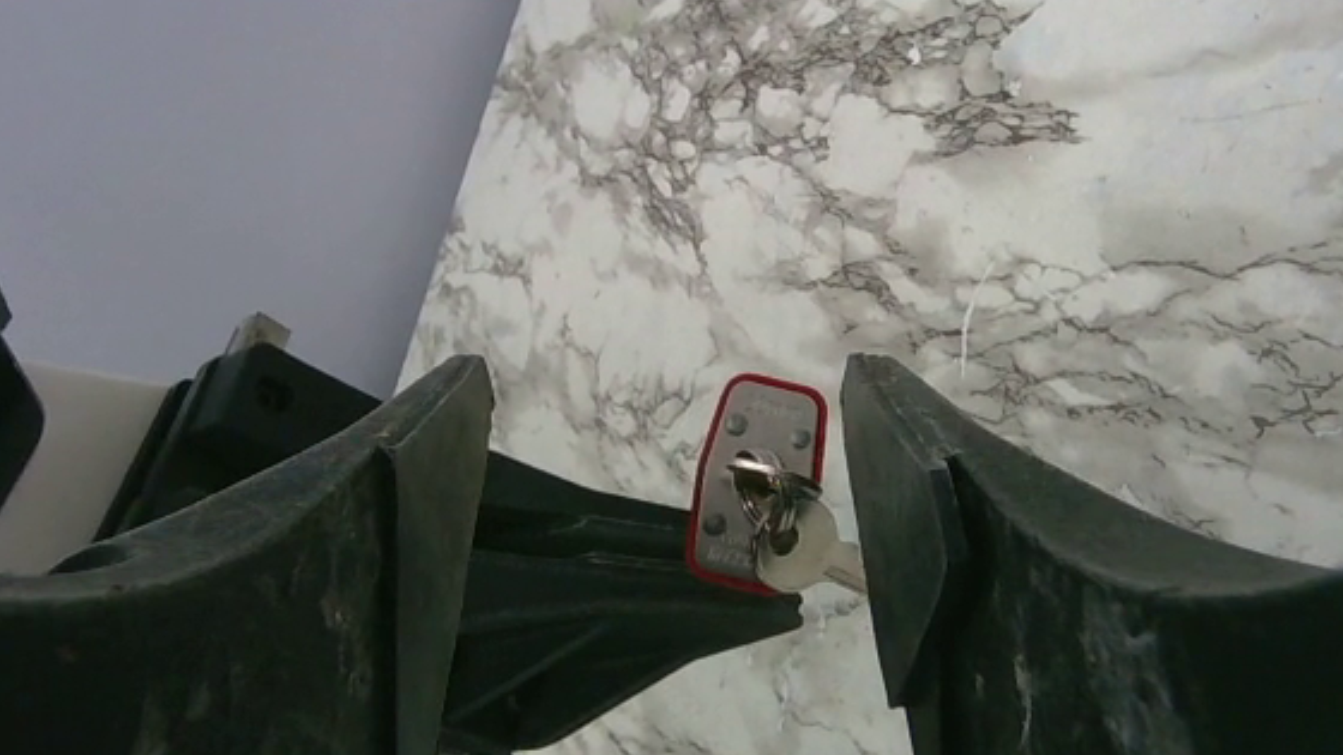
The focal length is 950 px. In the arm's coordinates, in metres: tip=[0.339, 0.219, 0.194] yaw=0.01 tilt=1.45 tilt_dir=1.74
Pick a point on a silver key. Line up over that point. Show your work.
Silver key: at (806, 542)
Going straight down, the gripper lands at: (733, 389)
Offset right in the image ≈ 0.009 m
Offset up in the image ≈ -0.026 m
Image right, in the arm's axes = (cos(yaw), sin(yaw)) = (cos(0.01), sin(0.01)) = (1.000, 0.010)
Image up, in the arm's axes = (-sin(yaw), cos(yaw)) = (-0.010, 1.000)
Move = offset right × image right + offset up × image up = 0.009 × (1.000, 0.010) + (-0.026) × (-0.010, 1.000) = (0.009, -0.026) m
Target = tip + move = (0.339, 0.219) + (0.009, -0.026) = (0.348, 0.193) m
Length of the move = √(0.009² + (-0.026)²) = 0.028 m
Already lined up (within 0.02 m)? 0.028 ≥ 0.02, so no
